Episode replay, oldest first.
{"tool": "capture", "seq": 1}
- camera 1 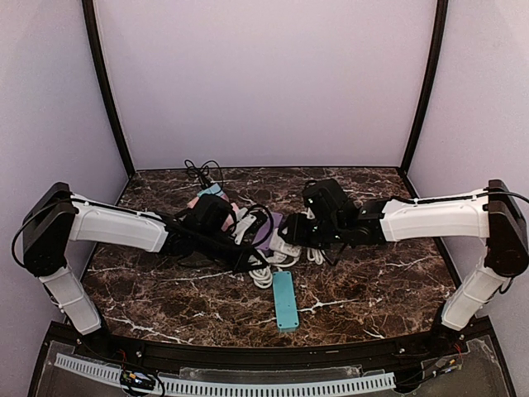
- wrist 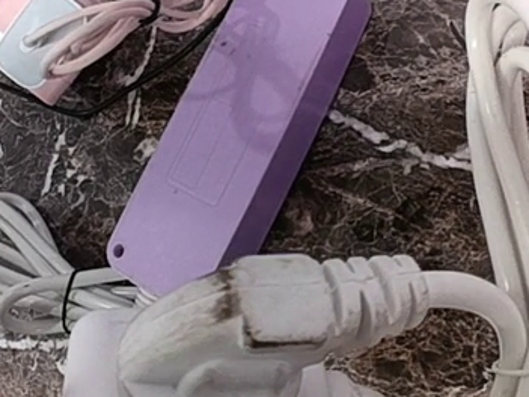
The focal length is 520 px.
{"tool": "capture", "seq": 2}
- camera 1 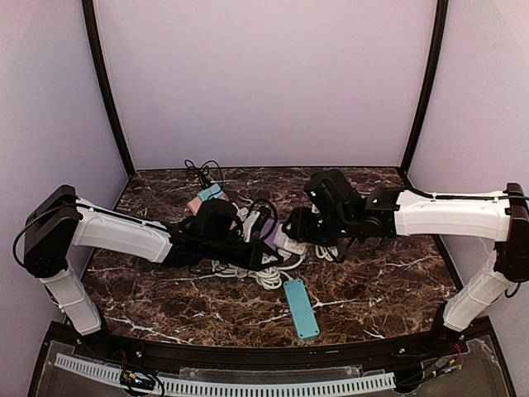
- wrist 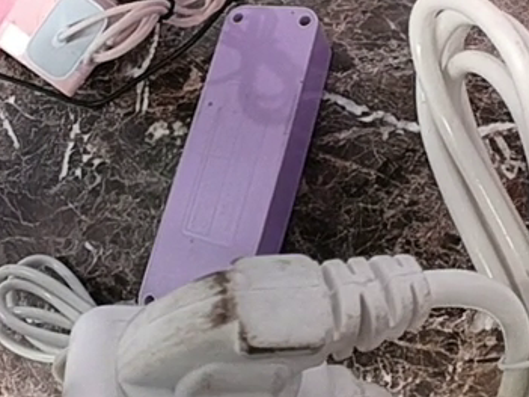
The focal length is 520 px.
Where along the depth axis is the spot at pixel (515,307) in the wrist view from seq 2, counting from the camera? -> The camera sees the spot at pixel (515,307) in the wrist view from seq 2 at a depth of 4.4 in.
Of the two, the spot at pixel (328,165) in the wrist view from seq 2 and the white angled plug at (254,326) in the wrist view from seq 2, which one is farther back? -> Depth comparison of the spot at pixel (328,165) in the wrist view from seq 2 and the white angled plug at (254,326) in the wrist view from seq 2: the farther is the spot at pixel (328,165) in the wrist view from seq 2.
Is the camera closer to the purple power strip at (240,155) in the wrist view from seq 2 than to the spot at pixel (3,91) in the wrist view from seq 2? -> Yes
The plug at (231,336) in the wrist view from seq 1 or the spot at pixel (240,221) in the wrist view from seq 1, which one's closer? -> Of the spot at pixel (240,221) in the wrist view from seq 1 and the plug at (231,336) in the wrist view from seq 1, the one in front from the camera's view is the plug at (231,336) in the wrist view from seq 1.
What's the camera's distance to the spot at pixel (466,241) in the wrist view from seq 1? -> Measured from the camera, the spot at pixel (466,241) in the wrist view from seq 1 is 7.5 in away.
